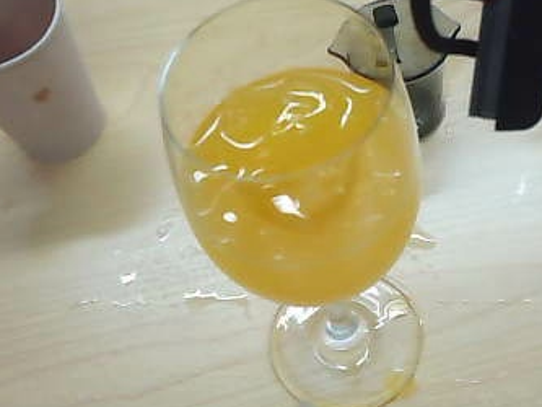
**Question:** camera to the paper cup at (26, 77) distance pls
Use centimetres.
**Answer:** 37.7 cm

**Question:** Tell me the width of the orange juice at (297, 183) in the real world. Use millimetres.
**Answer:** 73 mm

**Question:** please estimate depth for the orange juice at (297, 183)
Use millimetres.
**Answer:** 197 mm

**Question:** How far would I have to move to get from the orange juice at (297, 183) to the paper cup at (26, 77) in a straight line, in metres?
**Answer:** 0.237 m

